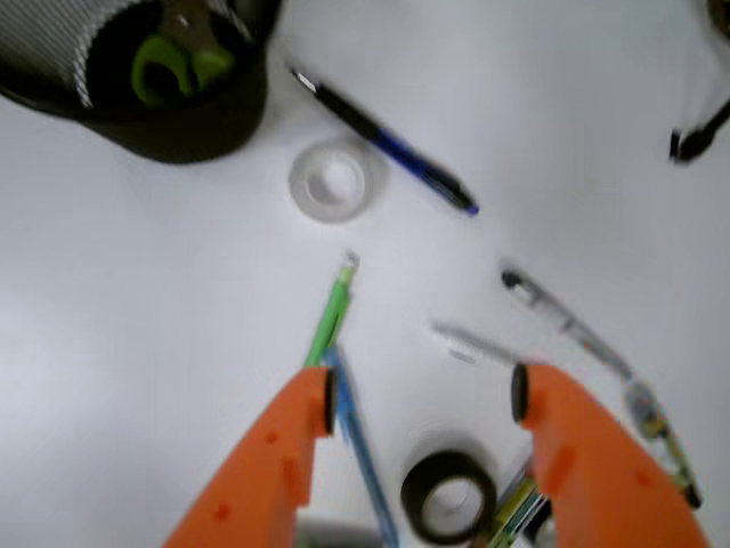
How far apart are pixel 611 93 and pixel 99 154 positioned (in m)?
0.316

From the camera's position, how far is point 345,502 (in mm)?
251

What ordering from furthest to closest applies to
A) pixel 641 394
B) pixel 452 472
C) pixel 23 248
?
pixel 641 394
pixel 452 472
pixel 23 248

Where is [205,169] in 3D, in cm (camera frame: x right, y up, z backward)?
(-9.1, 5.9, -20.7)

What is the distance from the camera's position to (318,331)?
0.227 meters

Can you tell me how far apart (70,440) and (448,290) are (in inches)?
9.02

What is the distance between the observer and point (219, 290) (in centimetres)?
21.5

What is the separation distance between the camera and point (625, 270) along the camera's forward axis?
0.936 ft

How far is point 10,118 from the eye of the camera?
18.2 cm

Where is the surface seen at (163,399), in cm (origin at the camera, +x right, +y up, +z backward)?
(-11.8, -6.5, -21.5)

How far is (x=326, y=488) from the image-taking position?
0.808 ft

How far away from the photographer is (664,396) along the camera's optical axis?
1.009ft

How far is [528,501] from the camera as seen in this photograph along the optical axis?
0.264m

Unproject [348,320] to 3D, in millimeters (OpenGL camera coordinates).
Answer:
(-18, -24, -237)

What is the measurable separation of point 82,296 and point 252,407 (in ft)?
0.348

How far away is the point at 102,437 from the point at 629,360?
35.0 cm

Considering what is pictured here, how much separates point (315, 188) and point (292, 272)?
0.050m

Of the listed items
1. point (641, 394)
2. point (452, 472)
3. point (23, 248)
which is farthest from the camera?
point (641, 394)

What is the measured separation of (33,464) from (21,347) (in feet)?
0.212

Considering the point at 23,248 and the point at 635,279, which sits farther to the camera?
the point at 635,279

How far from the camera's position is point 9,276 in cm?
19.0

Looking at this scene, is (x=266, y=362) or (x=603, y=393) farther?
(x=603, y=393)
